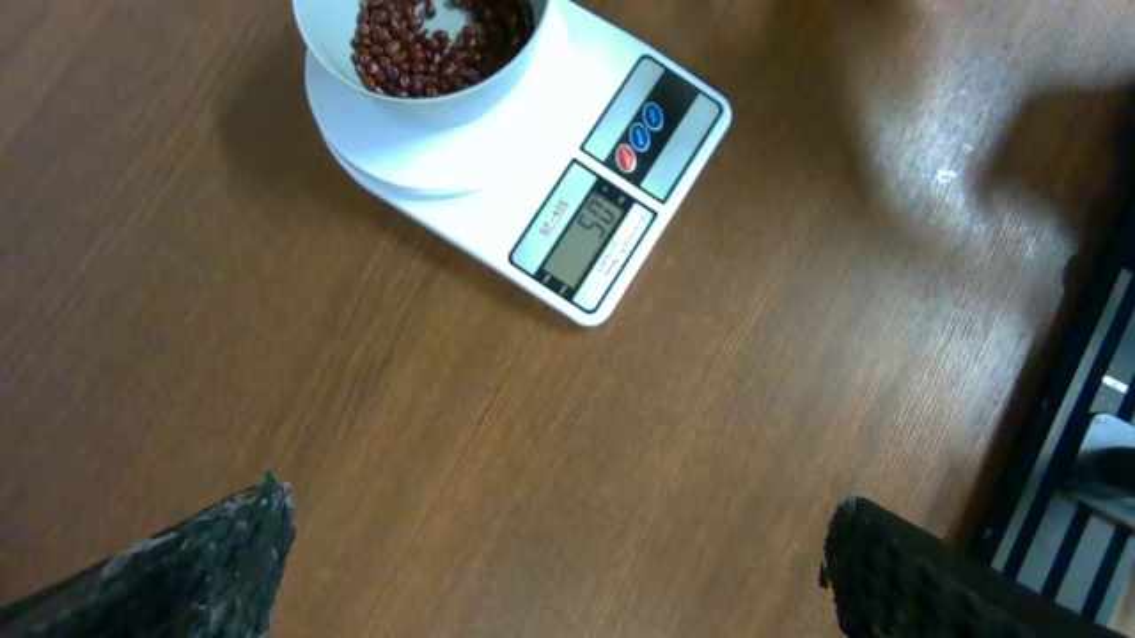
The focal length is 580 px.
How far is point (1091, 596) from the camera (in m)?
0.283
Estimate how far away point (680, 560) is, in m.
0.306
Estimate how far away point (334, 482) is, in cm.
31.5
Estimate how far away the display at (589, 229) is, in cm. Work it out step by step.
Real size ≈ 5.2 cm
Opposite edges: (558, 279), (609, 200)
Size in pixels = √((609 − 558)² + (279 − 200)²) = 94 px
Depth = focal length × real size / size in pixels = 580 × 5.2 / 94 = 32.1 cm
